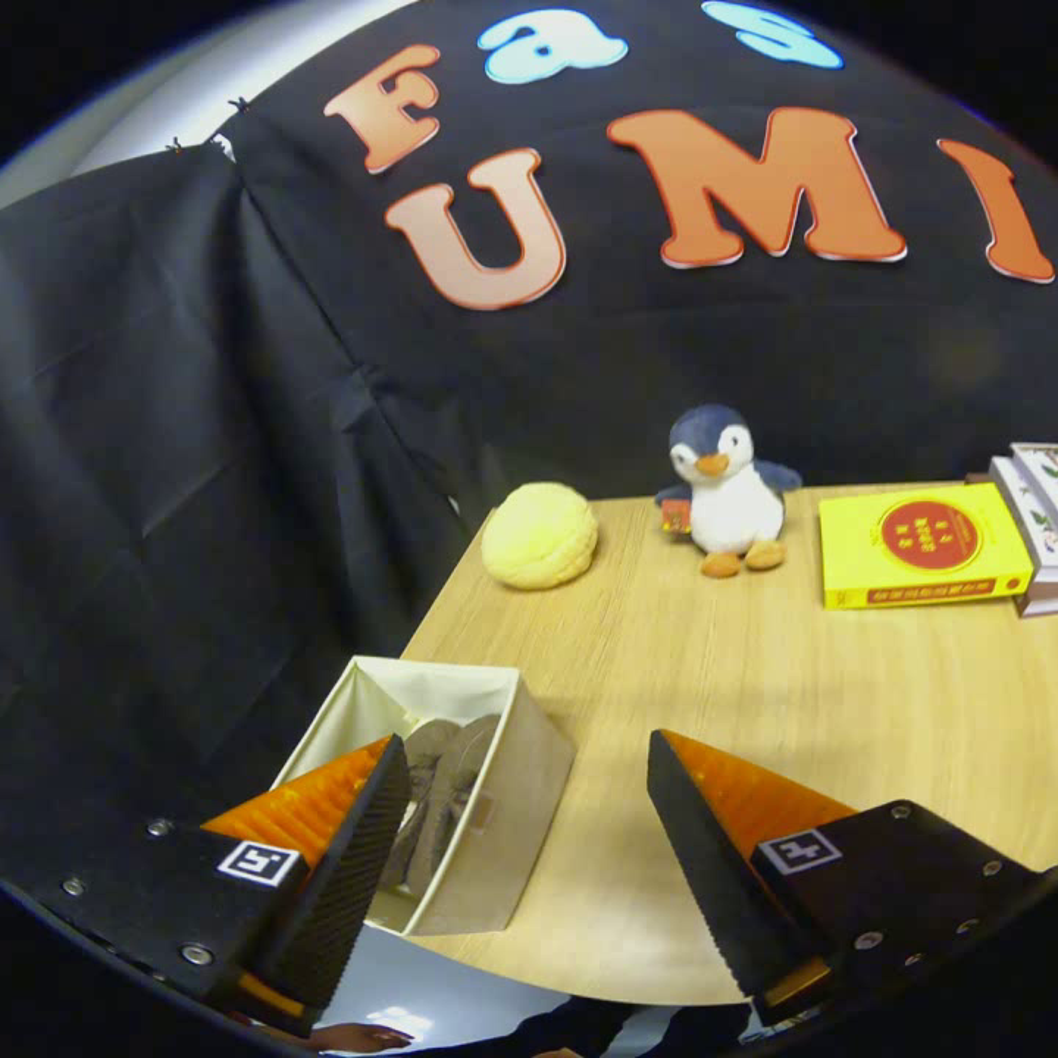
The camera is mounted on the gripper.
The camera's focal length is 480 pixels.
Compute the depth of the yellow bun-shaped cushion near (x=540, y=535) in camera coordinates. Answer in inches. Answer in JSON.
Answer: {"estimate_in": 25.0}
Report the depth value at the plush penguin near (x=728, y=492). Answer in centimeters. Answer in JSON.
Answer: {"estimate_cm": 54.0}
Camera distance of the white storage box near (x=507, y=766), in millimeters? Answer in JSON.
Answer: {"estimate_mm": 328}
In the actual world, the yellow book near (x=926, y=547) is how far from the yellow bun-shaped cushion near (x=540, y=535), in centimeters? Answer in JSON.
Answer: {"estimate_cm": 49.4}
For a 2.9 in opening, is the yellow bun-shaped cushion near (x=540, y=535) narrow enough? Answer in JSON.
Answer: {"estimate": false}
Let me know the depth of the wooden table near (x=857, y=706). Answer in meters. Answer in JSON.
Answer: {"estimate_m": 0.365}
